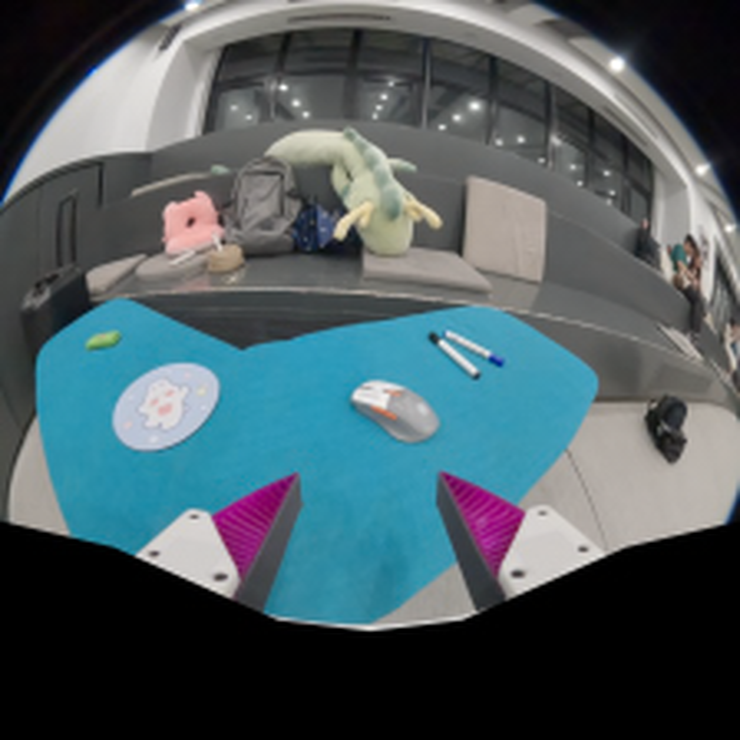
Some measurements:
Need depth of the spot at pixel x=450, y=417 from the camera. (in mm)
Approximately 407 mm.
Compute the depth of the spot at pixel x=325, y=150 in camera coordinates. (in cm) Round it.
Approximately 98 cm.
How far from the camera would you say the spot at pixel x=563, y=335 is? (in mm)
Approximately 898 mm.
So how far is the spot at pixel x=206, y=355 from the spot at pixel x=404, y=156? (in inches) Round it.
Approximately 67 in.
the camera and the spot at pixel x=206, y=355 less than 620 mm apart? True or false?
True.
